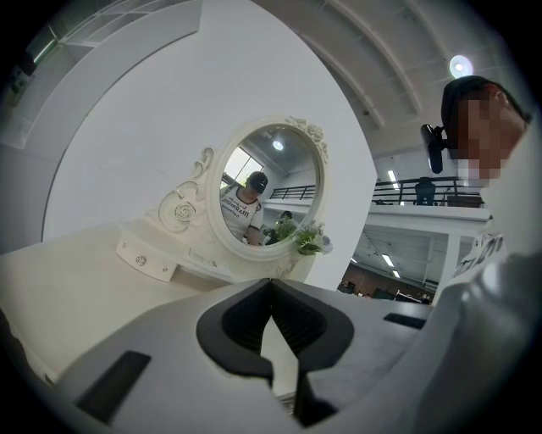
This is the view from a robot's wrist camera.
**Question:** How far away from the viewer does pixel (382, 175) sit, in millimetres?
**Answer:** 3110 mm

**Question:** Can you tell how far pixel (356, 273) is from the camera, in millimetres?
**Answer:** 3864 mm

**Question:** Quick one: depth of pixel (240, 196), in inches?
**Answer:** 19.1 in

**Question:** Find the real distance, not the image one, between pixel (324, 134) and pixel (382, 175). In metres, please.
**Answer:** 4.172 m

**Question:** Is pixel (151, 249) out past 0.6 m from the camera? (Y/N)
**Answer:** N

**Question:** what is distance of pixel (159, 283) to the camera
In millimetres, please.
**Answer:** 256 mm

